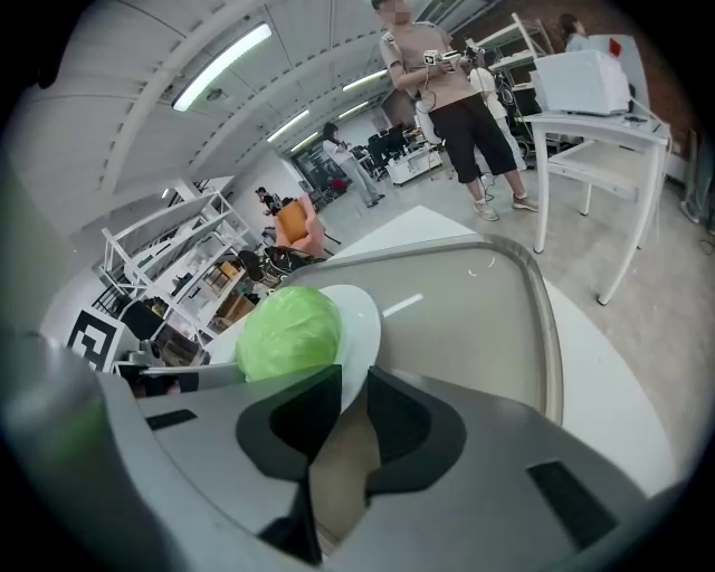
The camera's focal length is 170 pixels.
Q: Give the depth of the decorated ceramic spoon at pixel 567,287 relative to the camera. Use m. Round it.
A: not in the image
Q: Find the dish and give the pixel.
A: 365,318
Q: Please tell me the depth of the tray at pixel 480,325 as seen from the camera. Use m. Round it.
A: 0.1
